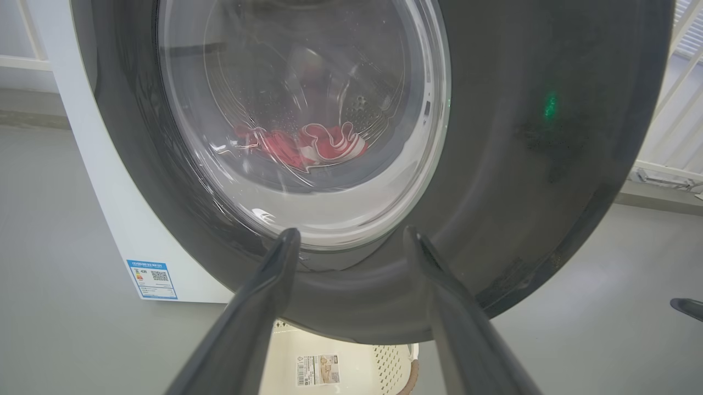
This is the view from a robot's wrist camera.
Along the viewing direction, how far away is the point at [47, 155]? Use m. Approx. 0.905 m.
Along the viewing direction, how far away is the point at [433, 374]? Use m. Approx. 0.504 m.
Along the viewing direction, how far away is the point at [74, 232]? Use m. Approx. 0.678 m.
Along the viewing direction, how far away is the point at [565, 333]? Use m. Approx. 0.621 m.
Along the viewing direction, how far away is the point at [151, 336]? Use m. Approx. 0.503 m.
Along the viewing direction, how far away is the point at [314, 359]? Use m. Approx. 0.506 m.
